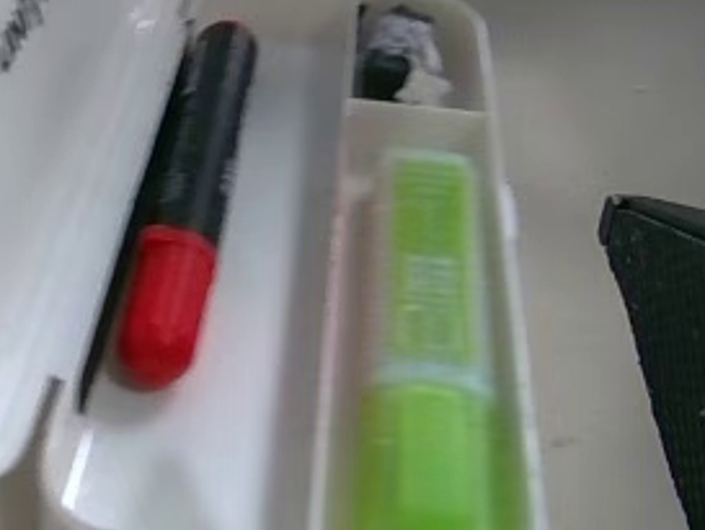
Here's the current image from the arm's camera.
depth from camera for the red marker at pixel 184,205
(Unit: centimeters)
21.2 centimetres
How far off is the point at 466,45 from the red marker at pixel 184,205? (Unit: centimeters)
10.3 centimetres
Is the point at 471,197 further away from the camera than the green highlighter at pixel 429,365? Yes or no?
Yes
